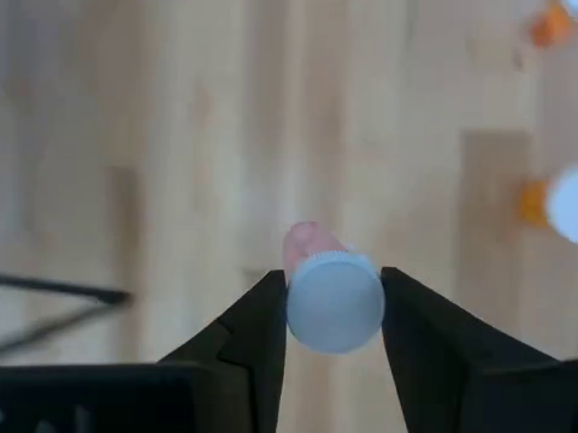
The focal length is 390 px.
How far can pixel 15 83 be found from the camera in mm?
372

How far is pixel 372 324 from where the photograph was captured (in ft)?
0.329

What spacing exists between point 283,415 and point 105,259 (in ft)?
0.697

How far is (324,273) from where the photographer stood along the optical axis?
3.79 inches

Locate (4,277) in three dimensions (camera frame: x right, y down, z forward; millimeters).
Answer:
(-284, 61, 388)

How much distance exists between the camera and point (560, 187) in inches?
8.50

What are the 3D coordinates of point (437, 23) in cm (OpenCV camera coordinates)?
(11.0, -14.3, 28.6)

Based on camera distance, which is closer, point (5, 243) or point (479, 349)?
point (479, 349)

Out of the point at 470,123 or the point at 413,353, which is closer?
the point at 413,353

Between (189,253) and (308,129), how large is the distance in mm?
147

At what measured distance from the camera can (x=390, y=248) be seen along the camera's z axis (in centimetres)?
30.2

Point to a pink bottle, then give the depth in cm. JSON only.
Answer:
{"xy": [326, 295], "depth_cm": 9.7}

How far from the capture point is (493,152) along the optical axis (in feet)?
0.927

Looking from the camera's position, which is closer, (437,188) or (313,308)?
(313,308)

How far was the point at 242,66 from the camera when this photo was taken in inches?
12.66

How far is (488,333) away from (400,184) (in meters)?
0.241

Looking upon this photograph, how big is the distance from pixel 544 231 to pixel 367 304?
0.243 meters

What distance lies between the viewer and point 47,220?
1.222 ft
